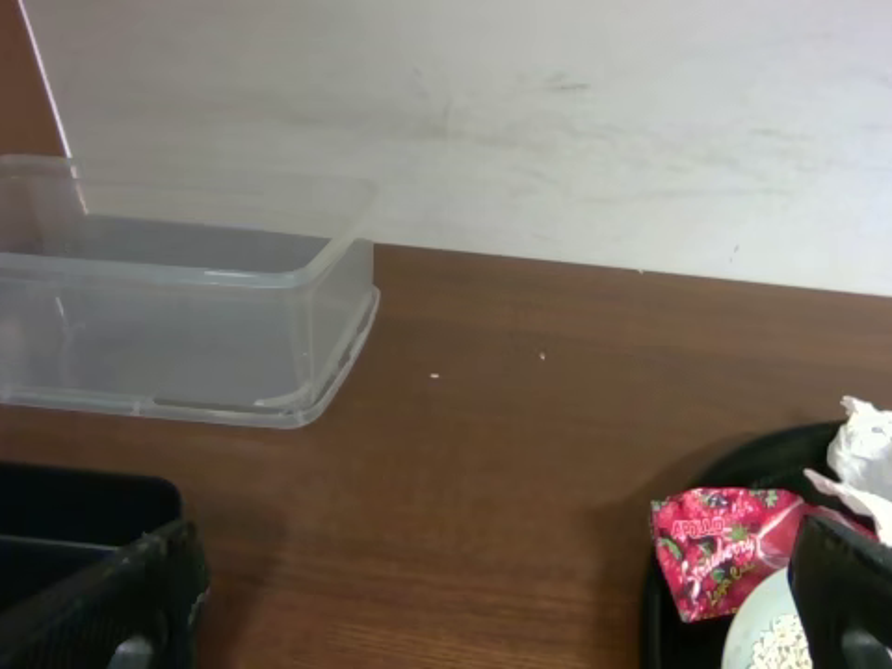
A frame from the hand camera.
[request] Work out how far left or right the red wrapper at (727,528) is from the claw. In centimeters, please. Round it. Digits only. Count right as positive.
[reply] +11
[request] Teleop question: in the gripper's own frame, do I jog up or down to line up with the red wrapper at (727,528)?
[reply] down
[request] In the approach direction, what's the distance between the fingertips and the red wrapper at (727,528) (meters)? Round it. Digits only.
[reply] 0.16
